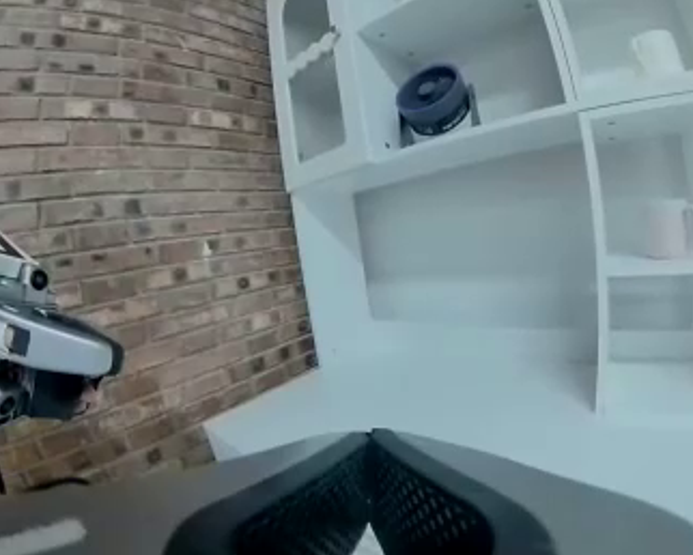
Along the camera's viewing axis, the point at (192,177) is 80.0cm out.
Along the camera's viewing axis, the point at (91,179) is 62.3cm out.
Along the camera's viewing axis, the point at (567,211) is 65.6cm out.
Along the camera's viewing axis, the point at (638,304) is 58.1cm out.
